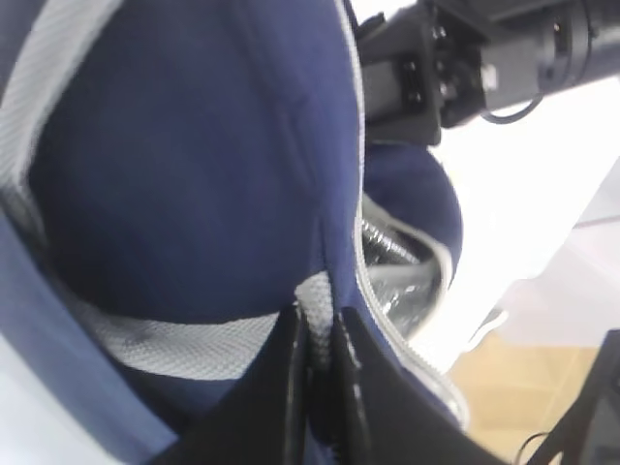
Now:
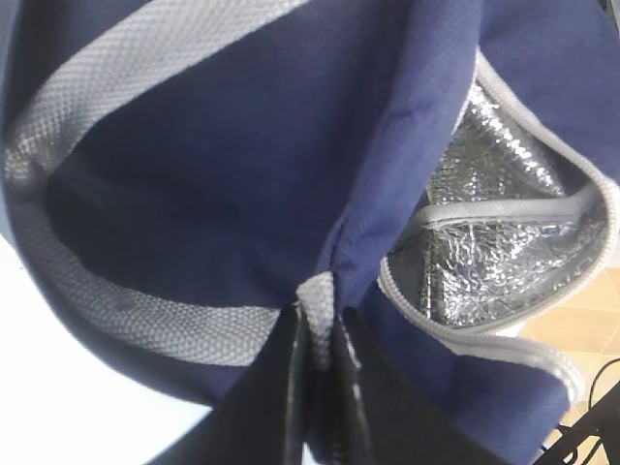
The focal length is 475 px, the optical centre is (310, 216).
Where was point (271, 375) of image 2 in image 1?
on the gripper
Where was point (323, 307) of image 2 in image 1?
moved
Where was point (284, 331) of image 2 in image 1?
on the gripper
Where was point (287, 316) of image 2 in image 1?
on the gripper
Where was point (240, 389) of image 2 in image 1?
on the gripper
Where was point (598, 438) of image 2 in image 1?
out of view
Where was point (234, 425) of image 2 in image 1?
on the gripper
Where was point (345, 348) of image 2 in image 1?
on the gripper
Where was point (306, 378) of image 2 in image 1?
on the gripper
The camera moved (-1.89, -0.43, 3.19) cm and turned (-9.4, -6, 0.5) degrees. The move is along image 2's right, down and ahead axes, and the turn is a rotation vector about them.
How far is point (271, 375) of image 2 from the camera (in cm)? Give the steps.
In image 1: it moves with the camera, so can't triangulate
Depth by eye ≈ 8.4 cm
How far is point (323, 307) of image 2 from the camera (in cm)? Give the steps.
In image 1: it moved, so can't triangulate
Depth by eye ≈ 10.6 cm
